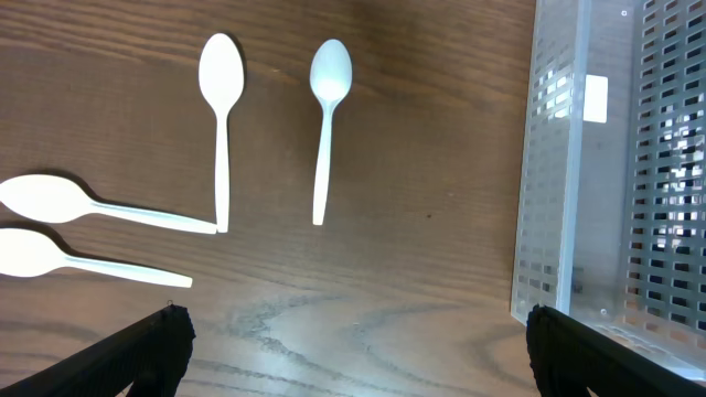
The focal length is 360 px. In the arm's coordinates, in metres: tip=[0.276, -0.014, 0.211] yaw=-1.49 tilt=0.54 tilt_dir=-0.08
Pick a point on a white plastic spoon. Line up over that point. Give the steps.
White plastic spoon: at (30, 254)
Going straight down, the gripper lands at: (331, 256)
Error right in the picture ~ -0.246 m
Error up in the picture ~ 0.001 m
Picture right, in the arm's axes = (cos(yaw), sin(yaw)) = (cos(-1.49), sin(-1.49)) = (0.081, -0.997)
Picture up, in the arm's axes = (-sin(yaw), cos(yaw)) = (0.997, 0.081)
Move = error right * picture right + error up * picture up = -0.246 * (0.081, -0.997) + 0.001 * (0.997, 0.081) = (-0.019, 0.245) m
New position = tip + move = (0.276, -0.014) + (-0.019, 0.245) = (0.257, 0.231) m
Length of the move = sqrt((-0.019)**2 + 0.245**2) = 0.246 m
Lined up before moving (within 0.02 m)? 0.246 >= 0.02, so no
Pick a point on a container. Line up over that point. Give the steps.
Container: at (611, 247)
Going straight down, the gripper lands at: (331, 256)
Error right in the picture ~ 0.265 m
Error up in the picture ~ 0.008 m
Picture right, in the arm's axes = (cos(yaw), sin(yaw)) = (cos(-1.49), sin(-1.49)) = (0.081, -0.997)
Picture up, in the arm's axes = (-sin(yaw), cos(yaw)) = (0.997, 0.081)
Move = error right * picture right + error up * picture up = 0.265 * (0.081, -0.997) + 0.008 * (0.997, 0.081) = (0.029, -0.264) m
New position = tip + move = (0.276, -0.014) + (0.029, -0.264) = (0.305, -0.278) m
Length of the move = sqrt(0.029**2 + (-0.264)**2) = 0.266 m
Lined up before moving (within 0.02 m)? 0.266 >= 0.02, so no
